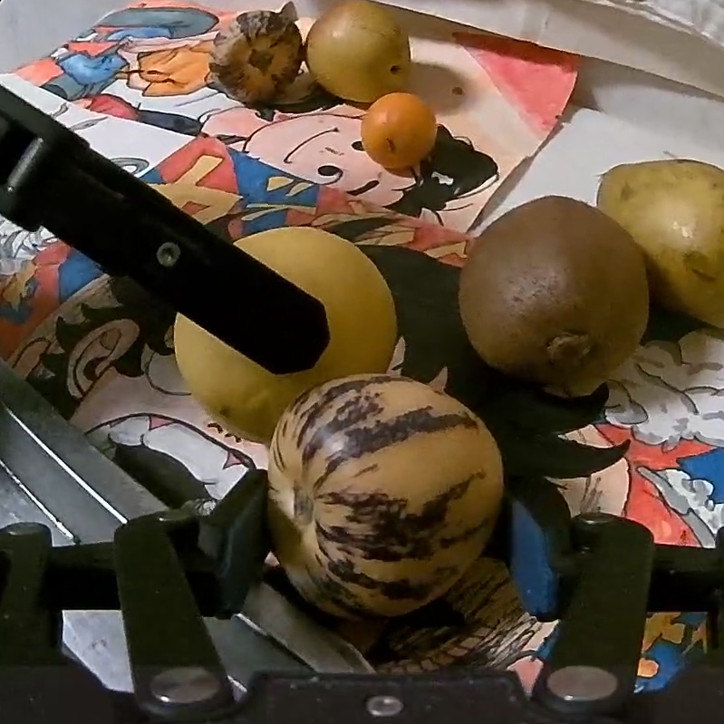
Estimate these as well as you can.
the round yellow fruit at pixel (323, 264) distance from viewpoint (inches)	6.6
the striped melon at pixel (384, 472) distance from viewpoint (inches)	4.4
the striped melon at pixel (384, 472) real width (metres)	0.042
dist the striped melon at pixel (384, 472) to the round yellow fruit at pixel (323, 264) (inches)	2.8
